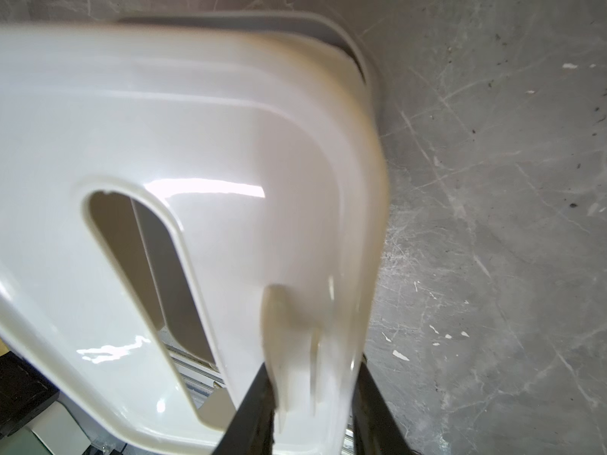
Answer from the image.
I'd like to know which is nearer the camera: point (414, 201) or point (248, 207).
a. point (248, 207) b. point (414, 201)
a.

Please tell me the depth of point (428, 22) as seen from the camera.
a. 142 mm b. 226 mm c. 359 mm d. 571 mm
a.

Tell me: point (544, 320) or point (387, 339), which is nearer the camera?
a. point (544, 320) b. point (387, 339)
a.

